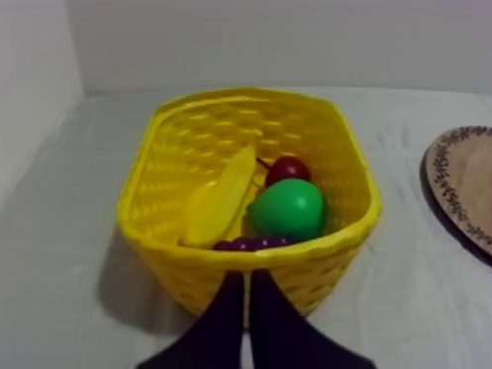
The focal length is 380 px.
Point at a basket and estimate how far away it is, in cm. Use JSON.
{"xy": [204, 125], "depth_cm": 41.4}
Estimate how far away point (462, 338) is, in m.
0.265
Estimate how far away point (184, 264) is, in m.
0.230
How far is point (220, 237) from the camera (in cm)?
36.0
